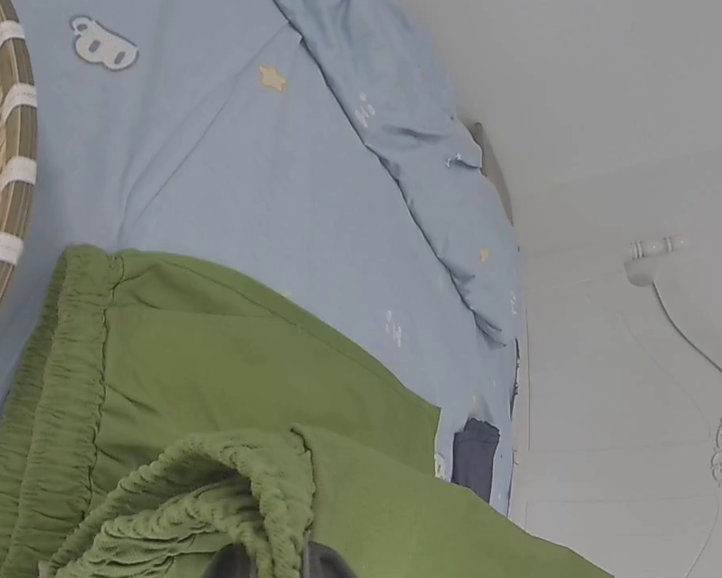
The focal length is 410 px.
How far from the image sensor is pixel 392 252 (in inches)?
21.18

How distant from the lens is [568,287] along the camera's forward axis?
1.30 meters

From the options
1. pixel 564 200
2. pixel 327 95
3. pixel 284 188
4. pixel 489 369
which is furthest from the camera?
pixel 564 200

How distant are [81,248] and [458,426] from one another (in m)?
0.62

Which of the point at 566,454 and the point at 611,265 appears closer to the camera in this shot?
the point at 566,454

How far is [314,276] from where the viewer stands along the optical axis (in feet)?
1.21

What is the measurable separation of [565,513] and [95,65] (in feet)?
3.82

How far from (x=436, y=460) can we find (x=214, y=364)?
0.42m

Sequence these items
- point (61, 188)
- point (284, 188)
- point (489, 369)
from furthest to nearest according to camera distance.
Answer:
point (489, 369)
point (284, 188)
point (61, 188)

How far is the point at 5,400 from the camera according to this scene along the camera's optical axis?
13.1 cm

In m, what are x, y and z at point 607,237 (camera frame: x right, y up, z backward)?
(0.867, 0.190, -1.381)

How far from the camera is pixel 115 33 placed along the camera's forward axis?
22.2 centimetres

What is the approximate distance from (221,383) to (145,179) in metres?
0.13

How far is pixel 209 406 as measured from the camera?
211 millimetres

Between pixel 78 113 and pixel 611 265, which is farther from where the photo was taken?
pixel 611 265

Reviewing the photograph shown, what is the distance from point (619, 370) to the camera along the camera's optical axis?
3.438ft

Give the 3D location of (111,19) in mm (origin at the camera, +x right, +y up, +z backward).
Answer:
(-158, 189, -221)

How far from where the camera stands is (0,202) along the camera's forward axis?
0.313ft

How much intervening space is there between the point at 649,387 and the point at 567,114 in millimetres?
1030

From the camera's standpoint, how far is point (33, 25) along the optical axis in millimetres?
171

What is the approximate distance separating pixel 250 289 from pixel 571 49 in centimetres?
156.1

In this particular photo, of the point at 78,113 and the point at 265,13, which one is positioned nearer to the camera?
the point at 78,113

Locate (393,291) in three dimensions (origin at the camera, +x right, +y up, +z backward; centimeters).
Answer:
(4.0, -0.2, -51.6)
